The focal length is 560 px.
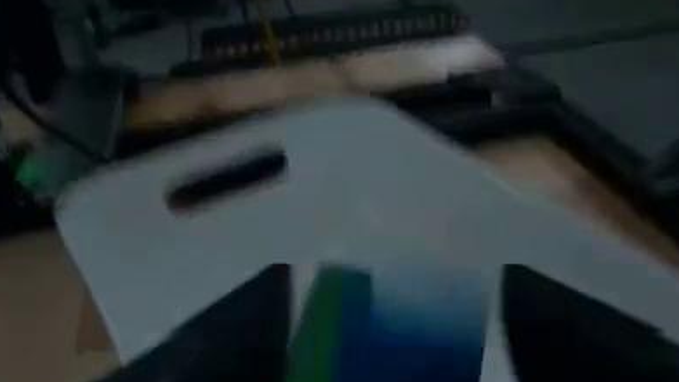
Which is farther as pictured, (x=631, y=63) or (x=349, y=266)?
(x=631, y=63)

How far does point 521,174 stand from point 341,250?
0.146m

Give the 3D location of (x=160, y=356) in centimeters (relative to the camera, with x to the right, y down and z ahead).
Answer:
(-2.2, 2.0, 6.9)

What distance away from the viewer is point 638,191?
304mm

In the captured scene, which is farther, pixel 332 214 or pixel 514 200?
pixel 332 214

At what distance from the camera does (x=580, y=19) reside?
2938 millimetres

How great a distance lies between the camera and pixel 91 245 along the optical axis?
203 mm

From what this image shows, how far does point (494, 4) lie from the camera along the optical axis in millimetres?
3224

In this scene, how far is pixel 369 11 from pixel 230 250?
2.923m

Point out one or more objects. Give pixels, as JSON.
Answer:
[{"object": "blue block", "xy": [419, 370]}]

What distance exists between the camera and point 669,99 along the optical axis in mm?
2175

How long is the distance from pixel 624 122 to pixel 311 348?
2134mm

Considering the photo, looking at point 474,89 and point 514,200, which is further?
point 474,89

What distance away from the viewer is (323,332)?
22.3 cm

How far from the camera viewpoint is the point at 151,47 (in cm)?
283.2

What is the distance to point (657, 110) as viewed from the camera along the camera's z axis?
211.7cm

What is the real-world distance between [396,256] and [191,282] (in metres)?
0.090

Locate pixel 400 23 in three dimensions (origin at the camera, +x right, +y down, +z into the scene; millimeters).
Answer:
(303, -836, 2820)
